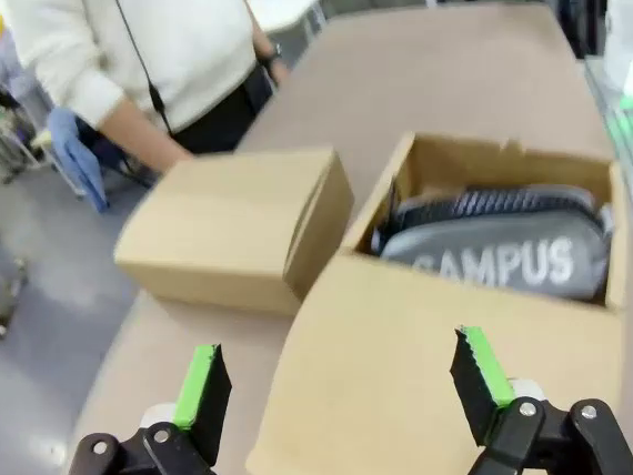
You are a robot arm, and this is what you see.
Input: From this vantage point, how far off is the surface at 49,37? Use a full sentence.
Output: Relative to the camera, the surface at 49,37 sits at a depth of 485 mm.
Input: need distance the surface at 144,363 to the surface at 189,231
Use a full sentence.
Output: Measured in 3D, the distance from the surface at 144,363 to the surface at 189,231 is 169 mm.
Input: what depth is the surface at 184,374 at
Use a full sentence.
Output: From where the picture was taken, the surface at 184,374 is about 407 mm away.
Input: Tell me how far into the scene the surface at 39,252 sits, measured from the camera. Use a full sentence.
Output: Relative to the camera, the surface at 39,252 sits at a depth of 2312 mm.
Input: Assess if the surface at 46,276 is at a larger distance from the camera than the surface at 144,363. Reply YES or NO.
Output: YES
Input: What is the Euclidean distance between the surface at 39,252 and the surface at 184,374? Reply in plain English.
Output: Straight-line distance, the surface at 39,252 to the surface at 184,374: 2593 mm.
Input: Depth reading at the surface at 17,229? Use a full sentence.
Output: The camera is separated from the surface at 17,229 by 2713 mm.
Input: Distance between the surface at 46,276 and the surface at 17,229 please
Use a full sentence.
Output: distance from the surface at 46,276 to the surface at 17,229 is roughly 1080 mm
